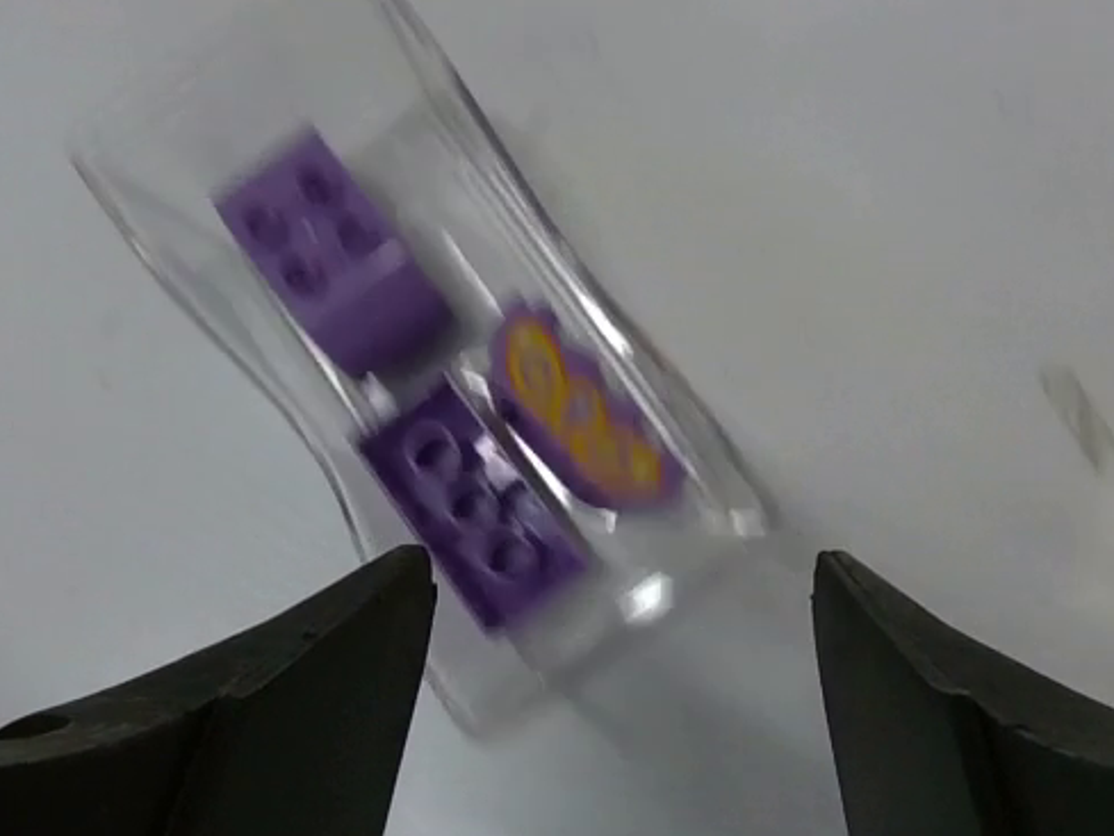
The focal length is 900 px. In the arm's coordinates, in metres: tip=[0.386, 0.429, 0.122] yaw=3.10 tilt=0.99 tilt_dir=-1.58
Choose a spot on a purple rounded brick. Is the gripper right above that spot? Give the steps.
Purple rounded brick: pixel (347, 279)
Going straight down, the gripper lands at: (649, 569)
Offset right in the picture ≈ -0.071 m
Offset up in the picture ≈ 0.069 m
Picture right, in the arm's axes = (cos(yaw), sin(yaw)) = (cos(3.10), sin(3.10)) = (-0.999, 0.042)
Picture up, in the arm's axes = (-sin(yaw), cos(yaw)) = (-0.042, -0.999)
Move = offset right * picture right + offset up * picture up = -0.071 * (-0.999, 0.042) + 0.069 * (-0.042, -0.999) = (0.068, -0.072) m
New position = tip + move = (0.386, 0.429) + (0.068, -0.072) = (0.454, 0.357) m
Distance to move = sqrt(0.068^2 + (-0.072)^2) = 0.099 m
Lined up (within 0.02 m)? 0.099 >= 0.02, so no
